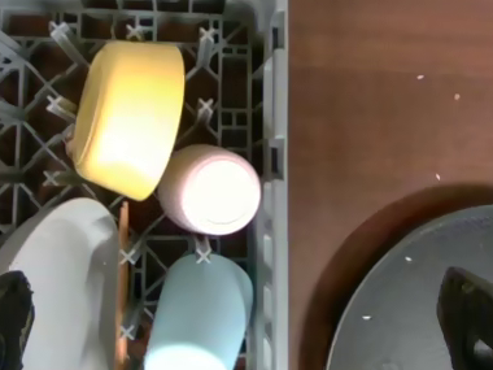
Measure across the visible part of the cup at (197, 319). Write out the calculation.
Real span: about 6.6 cm
Edges: (157, 309), (246, 331)
Span in pixels = sqrt((246 - 157)^2 + (331 - 309)^2) = 92 px
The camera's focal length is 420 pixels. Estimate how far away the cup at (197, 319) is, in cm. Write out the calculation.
Depth = focal length * real span / span in pixels = 420 * 6.6 / 92 = 30.1 cm
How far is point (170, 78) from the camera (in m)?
0.27
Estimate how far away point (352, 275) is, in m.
0.40
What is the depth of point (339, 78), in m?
0.42
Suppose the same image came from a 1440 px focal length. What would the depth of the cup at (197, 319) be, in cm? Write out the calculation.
Depth = focal length * real span / span in pixels = 1440 * 6.6 / 92 = 103.3 cm
